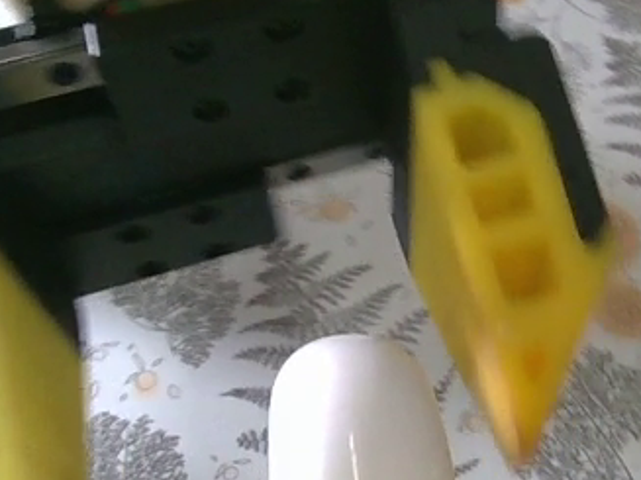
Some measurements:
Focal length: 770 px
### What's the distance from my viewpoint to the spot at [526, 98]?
~133 mm

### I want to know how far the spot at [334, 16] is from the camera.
~144 mm

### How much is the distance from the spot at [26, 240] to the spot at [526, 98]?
~95 mm

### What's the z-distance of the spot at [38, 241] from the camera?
~151 mm

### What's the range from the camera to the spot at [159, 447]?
~320 mm

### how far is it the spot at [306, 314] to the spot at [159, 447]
~87 mm

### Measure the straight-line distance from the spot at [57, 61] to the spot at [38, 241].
~35 mm

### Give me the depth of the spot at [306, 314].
~351 mm

